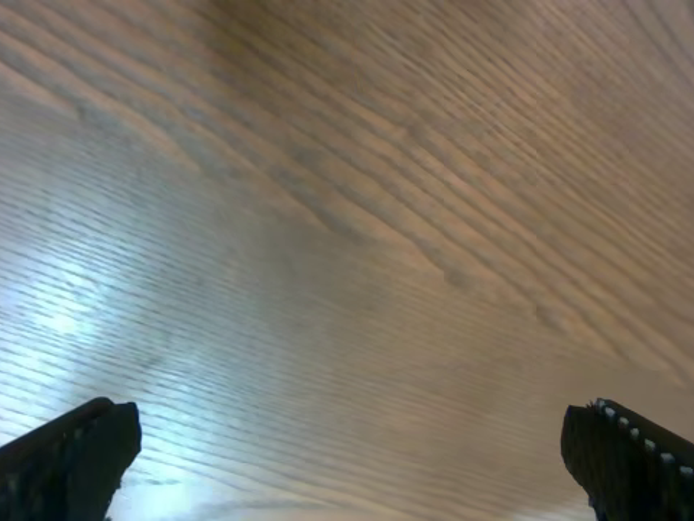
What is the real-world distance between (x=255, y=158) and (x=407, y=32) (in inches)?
4.15

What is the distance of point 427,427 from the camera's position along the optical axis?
33.8 cm

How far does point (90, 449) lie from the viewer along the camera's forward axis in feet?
0.281

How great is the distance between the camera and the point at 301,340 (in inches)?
11.34

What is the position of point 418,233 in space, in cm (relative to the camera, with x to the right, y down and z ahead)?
(4.4, -1.6, 28.8)

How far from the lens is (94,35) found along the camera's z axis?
0.695 feet

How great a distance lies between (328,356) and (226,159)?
13.4 centimetres

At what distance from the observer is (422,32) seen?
25.2cm

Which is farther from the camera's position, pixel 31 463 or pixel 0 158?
pixel 0 158

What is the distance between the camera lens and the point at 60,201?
0.748 ft

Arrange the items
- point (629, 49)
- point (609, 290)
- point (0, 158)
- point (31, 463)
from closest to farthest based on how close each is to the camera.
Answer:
point (31, 463) → point (0, 158) → point (629, 49) → point (609, 290)

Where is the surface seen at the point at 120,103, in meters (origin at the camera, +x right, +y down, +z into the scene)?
(-0.107, -0.074, 0.223)

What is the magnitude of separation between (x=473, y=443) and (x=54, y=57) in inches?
13.98

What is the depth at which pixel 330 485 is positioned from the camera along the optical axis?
0.329 meters

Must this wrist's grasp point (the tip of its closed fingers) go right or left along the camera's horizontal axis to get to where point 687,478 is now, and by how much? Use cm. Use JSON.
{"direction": "right", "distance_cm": 4.9}

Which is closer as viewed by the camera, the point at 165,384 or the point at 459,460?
the point at 165,384

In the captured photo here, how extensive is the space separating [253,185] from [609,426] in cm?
20.5

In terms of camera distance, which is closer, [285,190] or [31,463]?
[31,463]

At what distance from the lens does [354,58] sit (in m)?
0.247

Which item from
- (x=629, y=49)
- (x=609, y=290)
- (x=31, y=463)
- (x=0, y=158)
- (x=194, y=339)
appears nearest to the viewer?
(x=31, y=463)

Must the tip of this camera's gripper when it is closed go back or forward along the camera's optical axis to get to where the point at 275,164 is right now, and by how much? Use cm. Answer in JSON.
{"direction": "forward", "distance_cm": 15.6}

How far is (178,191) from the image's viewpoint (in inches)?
9.53

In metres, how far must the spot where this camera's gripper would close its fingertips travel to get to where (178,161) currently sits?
0.186

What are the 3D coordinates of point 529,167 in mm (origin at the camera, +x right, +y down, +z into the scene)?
(116, -59, 297)

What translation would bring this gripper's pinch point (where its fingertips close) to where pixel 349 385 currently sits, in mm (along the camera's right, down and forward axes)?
(1, 48, 212)

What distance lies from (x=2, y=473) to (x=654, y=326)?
1.413 ft

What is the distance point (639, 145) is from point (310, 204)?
233 mm
